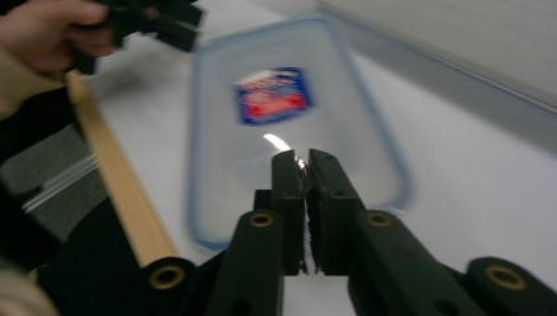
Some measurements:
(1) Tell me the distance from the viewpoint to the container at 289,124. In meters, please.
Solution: 0.276 meters
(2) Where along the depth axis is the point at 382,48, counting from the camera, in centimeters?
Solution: 31.3 centimeters
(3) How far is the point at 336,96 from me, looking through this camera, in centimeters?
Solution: 28.6 centimeters
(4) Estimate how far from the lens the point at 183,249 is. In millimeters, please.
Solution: 225 millimeters
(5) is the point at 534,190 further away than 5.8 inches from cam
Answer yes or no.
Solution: Yes
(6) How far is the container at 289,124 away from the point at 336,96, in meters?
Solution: 0.057 meters
